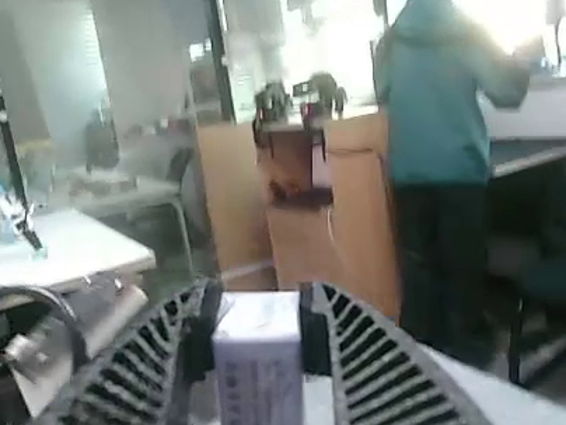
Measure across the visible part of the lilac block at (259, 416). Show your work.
Real size: about 1.6 cm
Endpoints: (220, 418), (303, 414)
Size in the image = sqrt((303 - 220)^2 + (418 - 414)^2) = 83 px
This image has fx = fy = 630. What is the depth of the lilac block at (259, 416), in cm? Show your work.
Distance from the camera = focal length * real size / size in the image = 630 * 1.6 / 83 = 12.1 cm
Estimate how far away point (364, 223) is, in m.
2.04
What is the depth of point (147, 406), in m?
0.09
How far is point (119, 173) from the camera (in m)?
2.44
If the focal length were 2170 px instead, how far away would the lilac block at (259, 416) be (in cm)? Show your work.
Distance from the camera = focal length * real size / size in the image = 2170 * 1.6 / 83 = 41.8 cm
